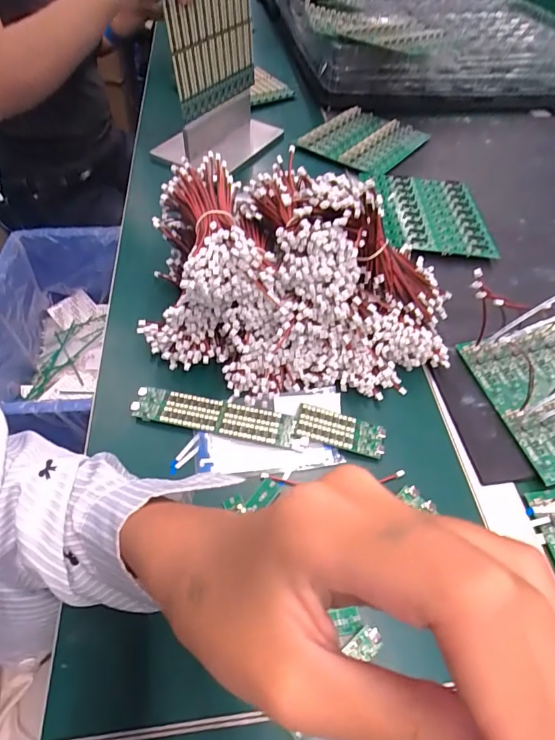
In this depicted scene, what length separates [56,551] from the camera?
0.794 ft

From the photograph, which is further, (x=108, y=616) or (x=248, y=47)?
(x=248, y=47)

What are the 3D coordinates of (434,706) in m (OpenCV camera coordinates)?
(0.035, 0.075, 0.094)

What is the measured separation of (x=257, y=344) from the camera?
15.78 inches

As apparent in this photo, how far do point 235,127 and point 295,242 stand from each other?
0.48 m

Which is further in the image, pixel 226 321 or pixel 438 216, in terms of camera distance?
pixel 438 216

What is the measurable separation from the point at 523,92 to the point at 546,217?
0.38 m

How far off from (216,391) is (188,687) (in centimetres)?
23.7

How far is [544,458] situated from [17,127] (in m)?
0.92

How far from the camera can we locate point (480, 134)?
2.546 feet

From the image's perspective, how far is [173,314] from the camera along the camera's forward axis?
1.287 ft

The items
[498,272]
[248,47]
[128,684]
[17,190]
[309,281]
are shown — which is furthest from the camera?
[17,190]

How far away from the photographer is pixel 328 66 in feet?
2.37

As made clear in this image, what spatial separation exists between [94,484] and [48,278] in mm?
731

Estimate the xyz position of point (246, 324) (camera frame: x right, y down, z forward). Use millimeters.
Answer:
(-29, -43, 400)

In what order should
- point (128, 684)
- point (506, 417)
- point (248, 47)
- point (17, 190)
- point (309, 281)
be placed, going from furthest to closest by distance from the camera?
1. point (17, 190)
2. point (248, 47)
3. point (506, 417)
4. point (309, 281)
5. point (128, 684)

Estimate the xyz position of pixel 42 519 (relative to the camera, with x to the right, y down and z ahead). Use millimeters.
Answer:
(-139, 88, 250)

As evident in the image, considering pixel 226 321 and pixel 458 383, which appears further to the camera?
pixel 458 383

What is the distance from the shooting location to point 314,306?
14.88 inches

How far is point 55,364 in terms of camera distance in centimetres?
79.5

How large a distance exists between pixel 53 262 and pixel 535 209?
0.85m

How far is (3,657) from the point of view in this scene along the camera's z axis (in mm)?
337

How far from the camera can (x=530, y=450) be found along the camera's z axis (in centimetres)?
39.9
